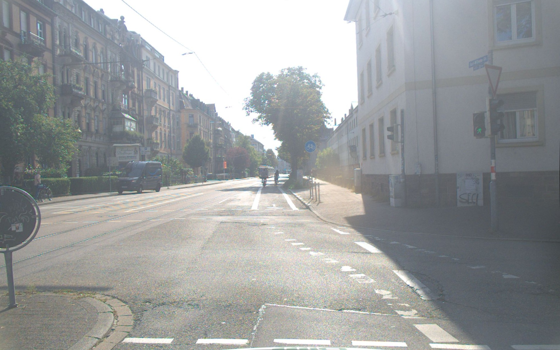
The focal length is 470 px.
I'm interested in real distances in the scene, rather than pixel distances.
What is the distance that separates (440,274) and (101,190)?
38170 millimetres

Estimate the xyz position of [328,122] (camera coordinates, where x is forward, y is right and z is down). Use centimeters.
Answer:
(5643, 528, -568)

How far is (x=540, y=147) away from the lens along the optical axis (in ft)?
48.5

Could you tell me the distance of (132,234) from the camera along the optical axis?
1172cm

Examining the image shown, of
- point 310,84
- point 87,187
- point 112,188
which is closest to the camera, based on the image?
point 87,187

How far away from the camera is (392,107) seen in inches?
734

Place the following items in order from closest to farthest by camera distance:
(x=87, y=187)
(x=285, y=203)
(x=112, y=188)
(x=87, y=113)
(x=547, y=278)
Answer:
(x=547, y=278) < (x=285, y=203) < (x=87, y=187) < (x=112, y=188) < (x=87, y=113)

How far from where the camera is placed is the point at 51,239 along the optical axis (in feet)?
37.2

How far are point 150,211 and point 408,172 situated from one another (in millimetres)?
10545

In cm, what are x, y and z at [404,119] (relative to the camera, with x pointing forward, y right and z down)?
(1655, 423, -177)

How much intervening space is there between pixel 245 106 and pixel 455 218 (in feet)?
140

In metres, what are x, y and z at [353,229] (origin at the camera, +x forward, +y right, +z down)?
(12.39, 1.80, 1.43)

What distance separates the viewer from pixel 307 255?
8.26 m

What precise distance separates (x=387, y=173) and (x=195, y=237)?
441 inches

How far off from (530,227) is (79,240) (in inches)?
422

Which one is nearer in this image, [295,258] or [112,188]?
[295,258]

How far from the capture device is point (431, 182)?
16.0m

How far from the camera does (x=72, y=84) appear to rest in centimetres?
4486

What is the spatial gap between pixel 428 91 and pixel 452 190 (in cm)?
327

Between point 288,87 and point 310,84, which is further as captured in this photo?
point 310,84

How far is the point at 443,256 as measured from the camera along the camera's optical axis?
7974mm

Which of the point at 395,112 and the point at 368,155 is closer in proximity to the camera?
the point at 395,112

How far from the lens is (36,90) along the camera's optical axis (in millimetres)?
31176
